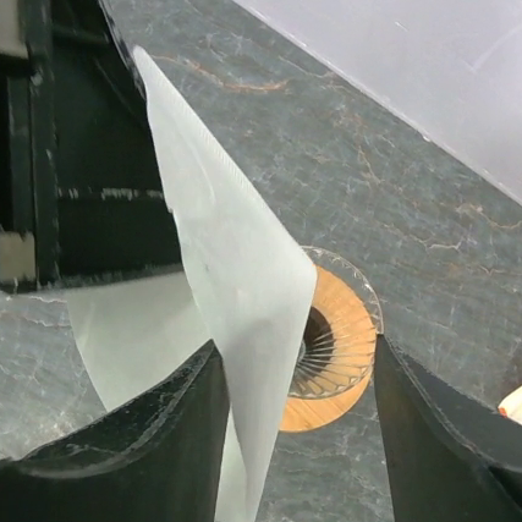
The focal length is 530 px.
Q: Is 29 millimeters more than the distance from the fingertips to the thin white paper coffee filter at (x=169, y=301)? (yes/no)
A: No.
